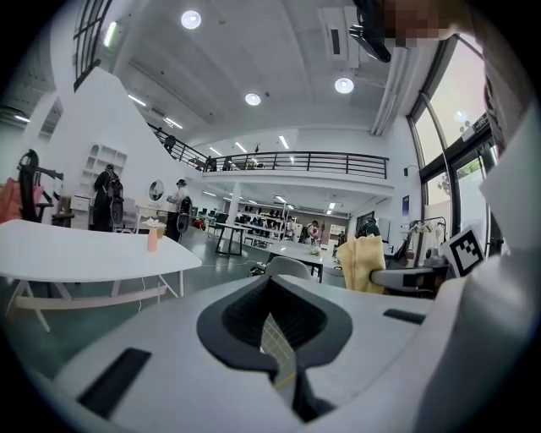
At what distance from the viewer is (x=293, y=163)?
14.626 ft

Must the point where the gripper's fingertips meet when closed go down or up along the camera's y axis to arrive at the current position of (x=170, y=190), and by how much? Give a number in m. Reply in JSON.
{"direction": "up", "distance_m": 0.756}

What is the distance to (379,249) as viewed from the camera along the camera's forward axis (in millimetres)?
174

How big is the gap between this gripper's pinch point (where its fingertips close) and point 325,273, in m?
3.79

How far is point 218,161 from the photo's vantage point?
5803 millimetres

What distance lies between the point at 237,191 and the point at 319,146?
3.58 metres

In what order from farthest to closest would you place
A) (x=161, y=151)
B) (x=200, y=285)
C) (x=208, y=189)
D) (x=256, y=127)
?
(x=208, y=189), (x=256, y=127), (x=161, y=151), (x=200, y=285)

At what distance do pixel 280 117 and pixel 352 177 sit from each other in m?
3.58

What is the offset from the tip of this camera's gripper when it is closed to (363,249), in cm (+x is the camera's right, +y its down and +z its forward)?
(15.2, 1.0, 7.5)

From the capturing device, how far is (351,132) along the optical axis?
3.87 metres

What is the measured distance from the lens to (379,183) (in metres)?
3.14

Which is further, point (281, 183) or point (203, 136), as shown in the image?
point (203, 136)

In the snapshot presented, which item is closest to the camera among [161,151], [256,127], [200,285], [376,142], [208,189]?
[200,285]

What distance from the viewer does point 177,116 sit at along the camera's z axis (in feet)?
13.24

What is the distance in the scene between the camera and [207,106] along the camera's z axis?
391.5 cm

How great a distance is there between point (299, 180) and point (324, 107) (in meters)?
3.13

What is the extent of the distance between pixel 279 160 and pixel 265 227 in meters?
2.65

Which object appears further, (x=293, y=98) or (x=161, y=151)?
(x=293, y=98)

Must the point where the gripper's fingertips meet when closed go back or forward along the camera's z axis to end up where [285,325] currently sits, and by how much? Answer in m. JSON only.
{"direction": "back", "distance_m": 0.034}

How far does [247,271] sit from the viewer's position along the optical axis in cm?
233.3

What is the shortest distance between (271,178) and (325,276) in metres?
3.52

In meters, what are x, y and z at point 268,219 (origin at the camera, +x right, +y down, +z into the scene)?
(-0.056, 0.256, 4.843)

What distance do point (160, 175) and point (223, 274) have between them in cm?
329.8

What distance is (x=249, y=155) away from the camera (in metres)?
5.08

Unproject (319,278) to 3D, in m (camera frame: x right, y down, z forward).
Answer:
(0.468, 0.617, 1.063)

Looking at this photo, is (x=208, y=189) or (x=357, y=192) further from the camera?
(x=208, y=189)

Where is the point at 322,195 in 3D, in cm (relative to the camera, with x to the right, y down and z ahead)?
(222.4, -72.0, 511.2)
